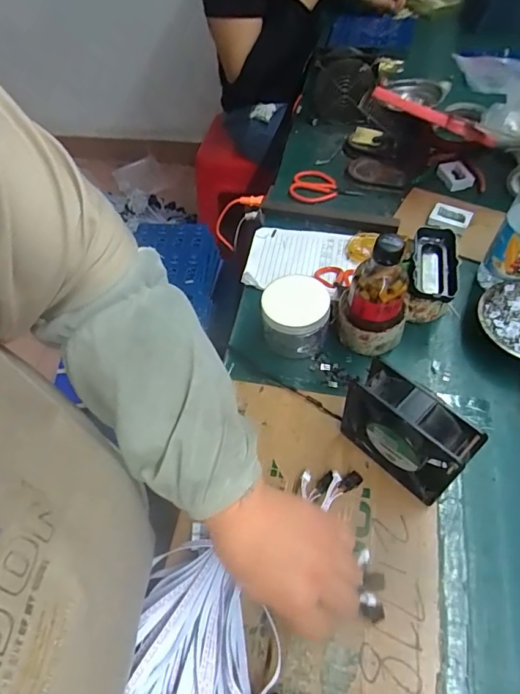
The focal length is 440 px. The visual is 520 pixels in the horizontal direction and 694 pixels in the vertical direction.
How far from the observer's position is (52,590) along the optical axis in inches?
8.93

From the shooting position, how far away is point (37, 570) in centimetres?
22.1

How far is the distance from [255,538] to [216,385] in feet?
0.373

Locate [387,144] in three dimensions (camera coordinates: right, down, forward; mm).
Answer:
(220, -348, 764)

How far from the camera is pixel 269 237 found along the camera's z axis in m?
0.690

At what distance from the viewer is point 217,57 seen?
103.8 centimetres

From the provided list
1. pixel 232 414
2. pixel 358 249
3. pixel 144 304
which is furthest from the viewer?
pixel 358 249

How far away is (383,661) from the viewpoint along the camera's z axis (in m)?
0.384

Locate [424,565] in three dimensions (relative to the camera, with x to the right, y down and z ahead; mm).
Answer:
(156, 208, 422)

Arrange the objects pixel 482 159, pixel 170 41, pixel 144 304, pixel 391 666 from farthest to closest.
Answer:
pixel 170 41 → pixel 482 159 → pixel 391 666 → pixel 144 304

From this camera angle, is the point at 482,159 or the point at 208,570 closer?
the point at 208,570

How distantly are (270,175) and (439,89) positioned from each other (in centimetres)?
47.9

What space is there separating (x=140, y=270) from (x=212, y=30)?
0.916 metres

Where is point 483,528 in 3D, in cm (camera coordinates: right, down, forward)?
(22.3, 18.1, 44.3)

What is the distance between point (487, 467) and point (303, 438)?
7.77 inches

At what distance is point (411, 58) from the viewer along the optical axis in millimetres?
917

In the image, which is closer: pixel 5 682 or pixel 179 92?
pixel 5 682

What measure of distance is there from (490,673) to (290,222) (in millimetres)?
602

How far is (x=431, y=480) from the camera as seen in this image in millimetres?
435

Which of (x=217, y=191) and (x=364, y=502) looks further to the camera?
(x=217, y=191)

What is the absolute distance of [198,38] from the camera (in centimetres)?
103.5

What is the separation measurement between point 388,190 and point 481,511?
0.512m

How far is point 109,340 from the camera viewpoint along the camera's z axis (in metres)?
0.308
